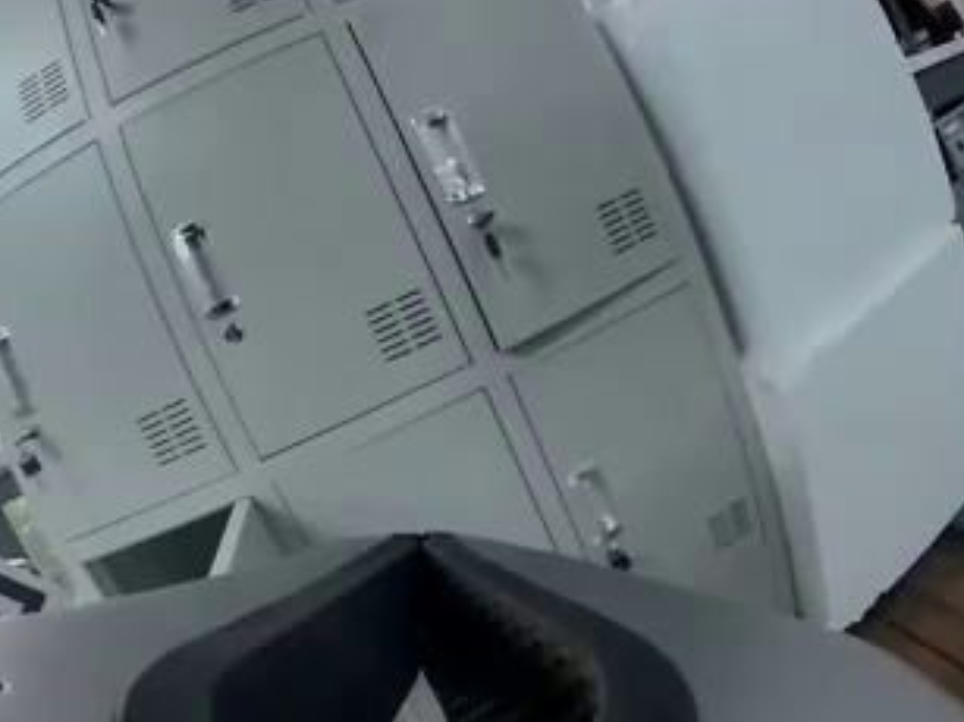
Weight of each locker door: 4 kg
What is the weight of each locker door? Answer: 4 kg
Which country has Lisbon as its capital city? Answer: Portugal has Lisbon as its capital city.
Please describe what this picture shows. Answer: The picture shows a tilted view of a bank of grey lockers with handles, locks and ventilation slots, with dark gripper jaws at the bottom edge and a pale surface to the right.
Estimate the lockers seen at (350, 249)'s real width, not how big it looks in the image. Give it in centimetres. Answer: approx. 22.1 centimetres
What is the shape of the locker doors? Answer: The locker doors are rectangular.
